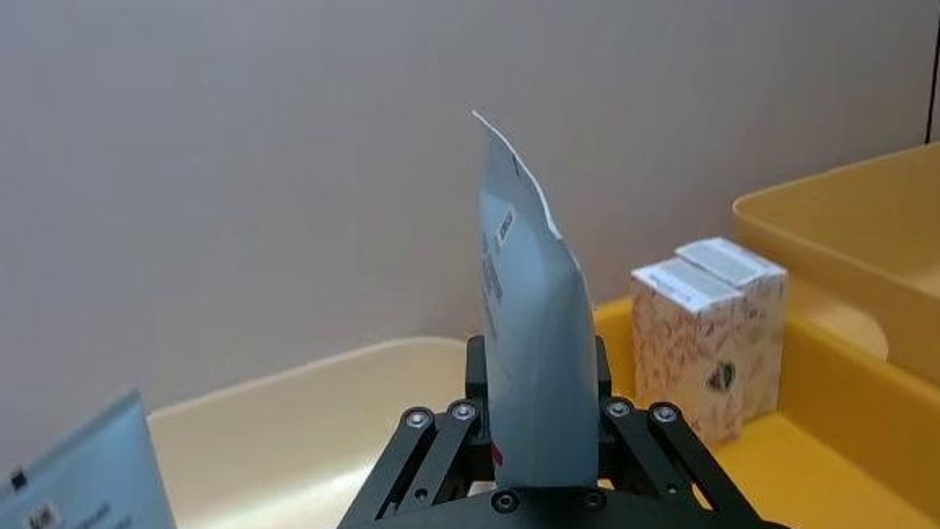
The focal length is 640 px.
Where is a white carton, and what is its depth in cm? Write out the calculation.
Location: (727, 261)
Opposite edges: (722, 239), (779, 380)
Apparent size = sqrt((779 - 722)^2 + (380 - 239)^2) = 152 px
Actual size: about 9.3 cm
Depth = focal length * actual size / apparent size = 640 * 9.3 / 152 = 39.2 cm
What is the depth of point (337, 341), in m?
0.379
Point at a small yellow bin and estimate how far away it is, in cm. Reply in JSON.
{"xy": [885, 231], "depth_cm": 50.5}
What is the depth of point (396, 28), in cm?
33.6
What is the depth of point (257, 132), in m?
0.328
